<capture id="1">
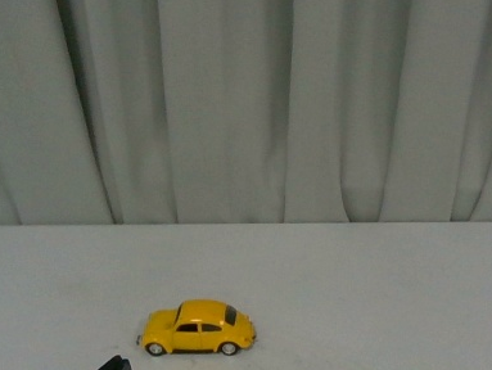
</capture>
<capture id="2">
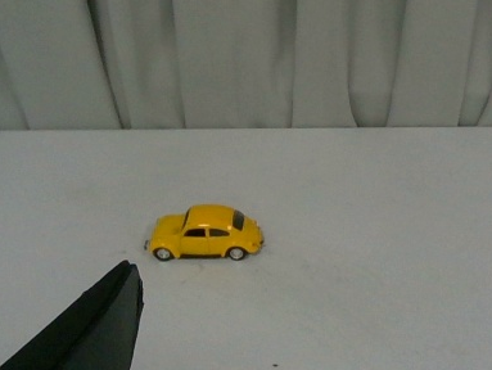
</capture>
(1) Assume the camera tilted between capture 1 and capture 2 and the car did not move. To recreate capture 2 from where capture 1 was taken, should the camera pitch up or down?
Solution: down
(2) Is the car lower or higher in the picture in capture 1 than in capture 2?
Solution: lower
